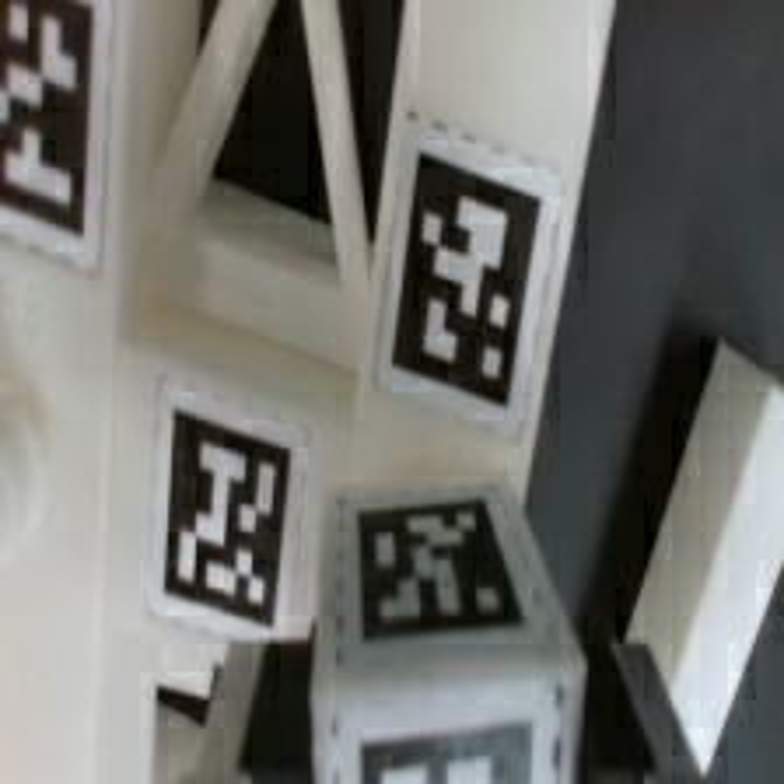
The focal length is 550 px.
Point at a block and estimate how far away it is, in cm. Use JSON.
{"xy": [715, 558], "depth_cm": 17.7}
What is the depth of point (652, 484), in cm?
20.4
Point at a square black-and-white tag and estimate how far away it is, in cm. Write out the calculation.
Position in the image: (229, 484)
Edges: (154, 505), (300, 520)
Size in pixels = √((300 − 154)² + (520 − 505)²) = 147 px
True size ≈ 2.5 cm
Distance = focal length × true size ÷ size in pixels = 550 × 2.5 ÷ 147 = 9.4 cm
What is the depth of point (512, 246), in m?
0.089
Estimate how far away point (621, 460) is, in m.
0.202
